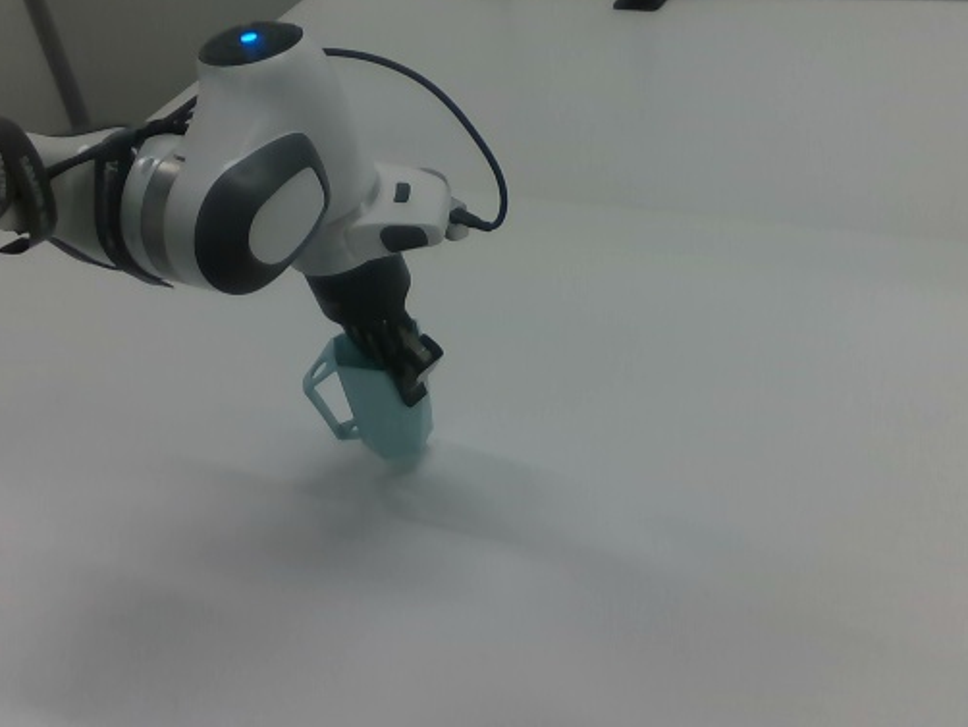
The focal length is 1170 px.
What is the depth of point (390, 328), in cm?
88.4
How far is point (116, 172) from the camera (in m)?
0.740
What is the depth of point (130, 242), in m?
0.733
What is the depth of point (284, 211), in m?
0.729
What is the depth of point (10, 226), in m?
0.715
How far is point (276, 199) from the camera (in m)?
0.721
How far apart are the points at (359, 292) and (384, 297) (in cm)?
2.2
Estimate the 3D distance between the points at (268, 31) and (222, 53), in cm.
3.5
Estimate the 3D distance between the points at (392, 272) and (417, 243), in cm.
5.2
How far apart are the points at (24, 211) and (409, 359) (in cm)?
30.2
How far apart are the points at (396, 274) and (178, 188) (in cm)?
21.0
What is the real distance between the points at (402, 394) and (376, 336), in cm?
8.6
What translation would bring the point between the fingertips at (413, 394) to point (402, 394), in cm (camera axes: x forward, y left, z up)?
-1.6, 0.9, 0.2
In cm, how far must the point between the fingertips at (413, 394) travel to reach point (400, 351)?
6.9
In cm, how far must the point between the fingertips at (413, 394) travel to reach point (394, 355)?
7.0
